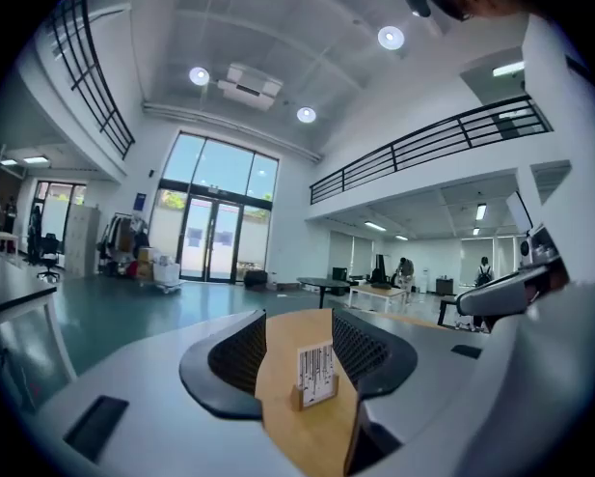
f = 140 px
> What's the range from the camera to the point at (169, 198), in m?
The point at (169, 198) sits about 3.065 m away.
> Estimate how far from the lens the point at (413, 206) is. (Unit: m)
2.968 m.
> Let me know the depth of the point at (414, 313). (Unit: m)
2.845 m or so.
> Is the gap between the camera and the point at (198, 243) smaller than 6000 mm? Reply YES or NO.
YES
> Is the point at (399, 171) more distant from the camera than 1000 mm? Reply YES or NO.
YES
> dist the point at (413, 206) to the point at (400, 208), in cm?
Best guess: 32.2 cm.
